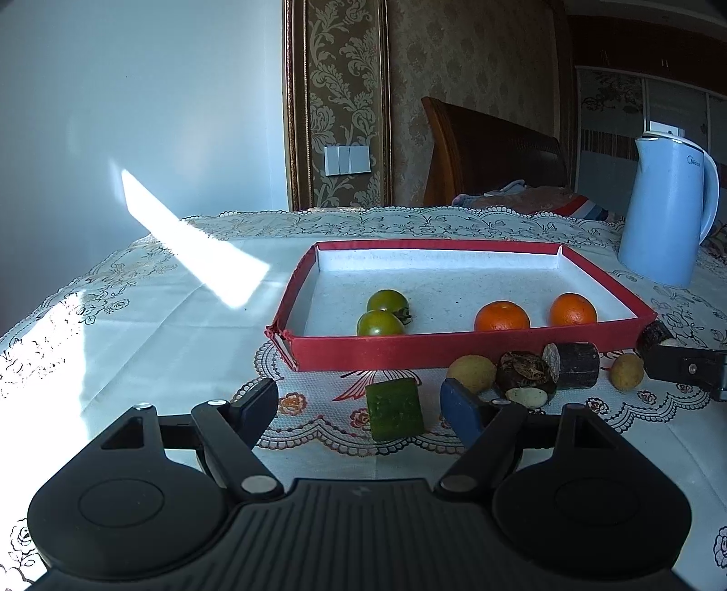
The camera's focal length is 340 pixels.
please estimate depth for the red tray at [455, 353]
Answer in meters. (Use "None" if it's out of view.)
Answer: Looks like 0.217 m.
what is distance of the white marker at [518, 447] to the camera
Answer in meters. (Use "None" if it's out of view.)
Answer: None
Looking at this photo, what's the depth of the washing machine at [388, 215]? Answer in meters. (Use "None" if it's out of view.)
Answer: None
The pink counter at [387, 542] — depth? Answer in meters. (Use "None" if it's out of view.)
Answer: None
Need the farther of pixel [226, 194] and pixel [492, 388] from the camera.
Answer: Pixel [226, 194].
